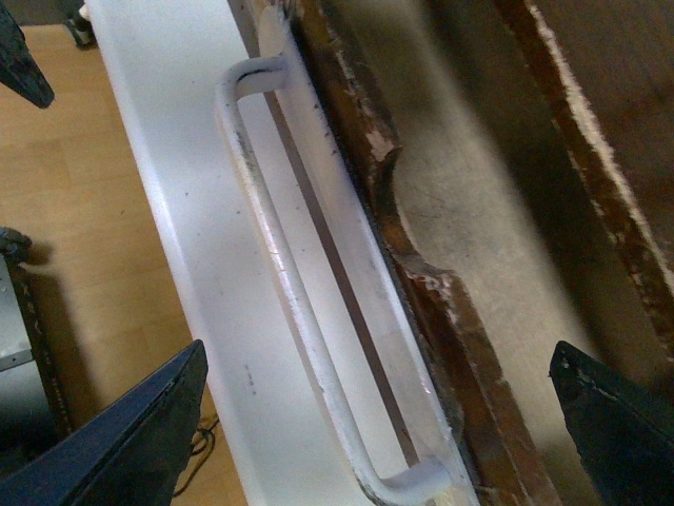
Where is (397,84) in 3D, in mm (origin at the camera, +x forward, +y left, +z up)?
(229, -33, 95)

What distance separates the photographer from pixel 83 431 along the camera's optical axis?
0.224 feet

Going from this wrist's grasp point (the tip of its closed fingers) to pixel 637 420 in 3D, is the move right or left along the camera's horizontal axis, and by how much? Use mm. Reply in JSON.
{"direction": "right", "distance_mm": 46}

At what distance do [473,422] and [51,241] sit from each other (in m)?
1.09

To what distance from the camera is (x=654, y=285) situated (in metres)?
0.14

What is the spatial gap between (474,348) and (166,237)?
24.2cm

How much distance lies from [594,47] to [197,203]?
25.3 centimetres

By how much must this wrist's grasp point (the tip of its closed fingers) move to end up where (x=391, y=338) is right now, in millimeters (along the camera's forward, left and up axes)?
(51, -12, -7)

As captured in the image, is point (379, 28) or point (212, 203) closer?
point (379, 28)

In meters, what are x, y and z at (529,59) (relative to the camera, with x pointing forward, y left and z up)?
(0.153, -0.071, 0.073)

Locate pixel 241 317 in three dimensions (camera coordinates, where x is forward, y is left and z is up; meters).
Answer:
(0.296, 0.067, -0.042)

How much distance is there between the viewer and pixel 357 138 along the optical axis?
139mm

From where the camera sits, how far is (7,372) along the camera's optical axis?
28.47 inches

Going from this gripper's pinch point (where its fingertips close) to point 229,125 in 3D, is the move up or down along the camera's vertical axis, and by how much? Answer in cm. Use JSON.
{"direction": "up", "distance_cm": 6.9}

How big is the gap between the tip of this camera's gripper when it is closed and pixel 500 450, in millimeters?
54

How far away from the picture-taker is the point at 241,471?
274mm

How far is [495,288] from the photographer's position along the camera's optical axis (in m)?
0.21

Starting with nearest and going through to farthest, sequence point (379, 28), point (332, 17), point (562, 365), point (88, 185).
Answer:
1. point (562, 365)
2. point (332, 17)
3. point (379, 28)
4. point (88, 185)

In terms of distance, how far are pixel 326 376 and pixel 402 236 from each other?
54 mm

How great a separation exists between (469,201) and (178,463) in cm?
18.6

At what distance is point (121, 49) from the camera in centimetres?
32.0

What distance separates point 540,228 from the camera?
231mm

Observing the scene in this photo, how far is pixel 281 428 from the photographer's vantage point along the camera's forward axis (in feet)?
0.94

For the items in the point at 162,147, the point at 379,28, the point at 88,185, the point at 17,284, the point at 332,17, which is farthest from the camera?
the point at 88,185

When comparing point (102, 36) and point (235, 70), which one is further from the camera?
point (102, 36)

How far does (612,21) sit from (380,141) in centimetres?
11.2
